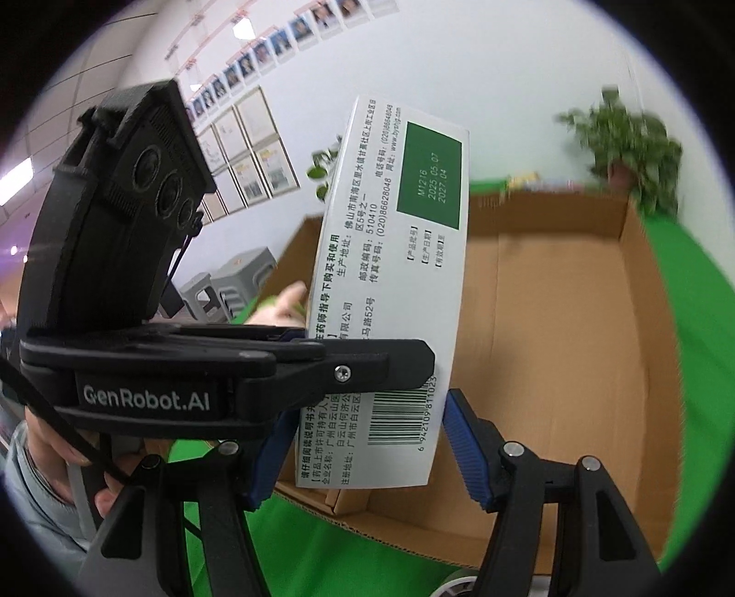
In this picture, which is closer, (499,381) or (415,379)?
(415,379)

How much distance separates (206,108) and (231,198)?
703 mm

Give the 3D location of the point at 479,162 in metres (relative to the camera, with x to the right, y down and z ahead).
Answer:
(0.436, -0.633, 0.934)

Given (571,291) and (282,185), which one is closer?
(571,291)

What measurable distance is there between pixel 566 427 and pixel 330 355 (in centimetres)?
21.2

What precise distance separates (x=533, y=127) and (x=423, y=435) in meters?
1.132

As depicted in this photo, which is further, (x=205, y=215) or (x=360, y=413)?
(x=205, y=215)

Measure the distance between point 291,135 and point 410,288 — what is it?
1.505 metres

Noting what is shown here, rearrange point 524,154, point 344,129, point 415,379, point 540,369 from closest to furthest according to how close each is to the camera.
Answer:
point 415,379 → point 540,369 → point 524,154 → point 344,129

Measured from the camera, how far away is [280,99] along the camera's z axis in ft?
3.500

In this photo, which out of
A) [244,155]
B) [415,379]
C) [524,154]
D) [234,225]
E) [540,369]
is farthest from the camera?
[234,225]

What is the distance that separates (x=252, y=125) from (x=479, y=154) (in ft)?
4.011

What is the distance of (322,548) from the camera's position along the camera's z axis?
0.647 feet

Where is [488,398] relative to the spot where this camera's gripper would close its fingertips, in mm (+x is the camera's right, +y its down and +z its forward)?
(103, 29, 97)

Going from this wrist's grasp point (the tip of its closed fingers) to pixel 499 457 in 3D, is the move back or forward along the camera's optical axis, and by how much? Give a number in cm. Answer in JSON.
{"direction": "back", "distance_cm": 5.2}

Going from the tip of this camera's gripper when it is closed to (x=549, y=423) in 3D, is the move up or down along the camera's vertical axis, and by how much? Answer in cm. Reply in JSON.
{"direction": "down", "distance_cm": 4.6}

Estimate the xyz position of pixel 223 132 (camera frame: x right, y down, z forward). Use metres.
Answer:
(-0.914, -1.211, 1.331)

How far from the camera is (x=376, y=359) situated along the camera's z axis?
94 millimetres

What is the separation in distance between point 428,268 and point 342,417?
7.0 centimetres

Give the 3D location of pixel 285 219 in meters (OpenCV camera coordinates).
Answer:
(-0.502, -0.633, 1.603)

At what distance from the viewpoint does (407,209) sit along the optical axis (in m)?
0.112

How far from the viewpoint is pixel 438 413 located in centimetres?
11.8

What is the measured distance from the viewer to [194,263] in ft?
8.192

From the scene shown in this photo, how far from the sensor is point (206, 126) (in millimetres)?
1345

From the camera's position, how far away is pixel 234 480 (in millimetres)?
68

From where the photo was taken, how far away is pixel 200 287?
2015 mm

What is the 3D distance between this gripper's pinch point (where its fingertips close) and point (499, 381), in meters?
0.153
